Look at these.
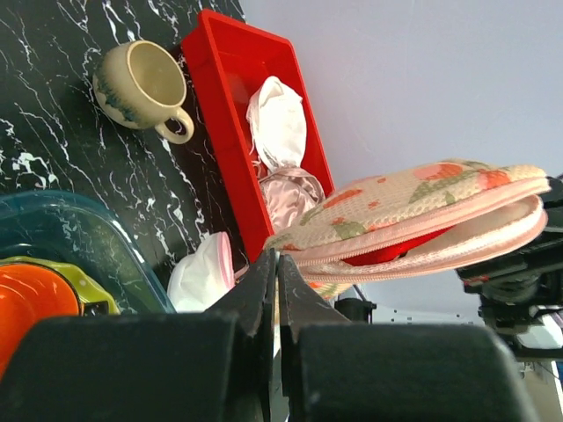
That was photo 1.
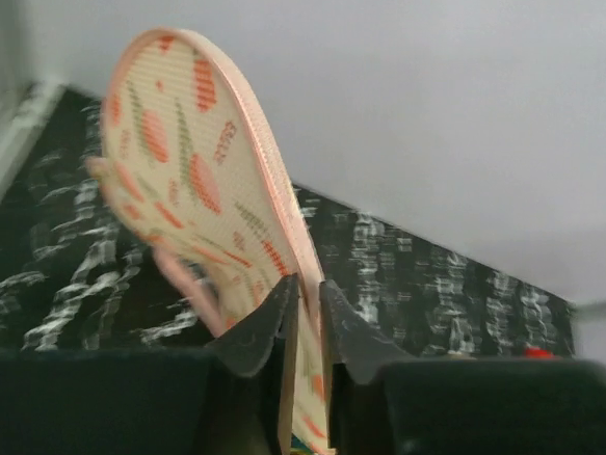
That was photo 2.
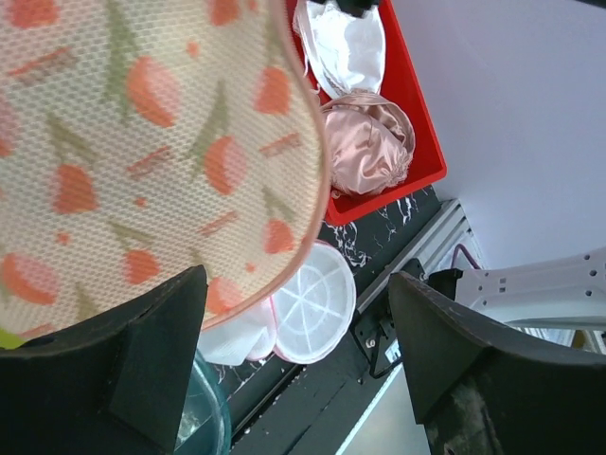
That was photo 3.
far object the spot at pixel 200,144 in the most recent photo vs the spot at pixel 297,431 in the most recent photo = the spot at pixel 297,431 in the most recent photo
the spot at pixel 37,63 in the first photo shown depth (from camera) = 38.8cm
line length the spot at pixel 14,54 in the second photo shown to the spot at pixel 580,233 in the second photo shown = 87.9cm
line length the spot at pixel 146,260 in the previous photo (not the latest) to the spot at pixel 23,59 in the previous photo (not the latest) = 29.4cm
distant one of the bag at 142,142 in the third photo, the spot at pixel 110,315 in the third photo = the bag at 142,142 in the third photo
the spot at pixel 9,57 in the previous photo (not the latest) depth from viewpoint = 49.8cm
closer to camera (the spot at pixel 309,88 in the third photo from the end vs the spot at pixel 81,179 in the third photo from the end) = the spot at pixel 81,179 in the third photo from the end
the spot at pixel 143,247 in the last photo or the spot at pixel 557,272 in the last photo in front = the spot at pixel 143,247 in the last photo
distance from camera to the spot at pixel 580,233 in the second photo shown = 68.1cm
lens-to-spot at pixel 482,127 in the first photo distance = 71.3cm
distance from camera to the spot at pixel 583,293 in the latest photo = 33.8cm
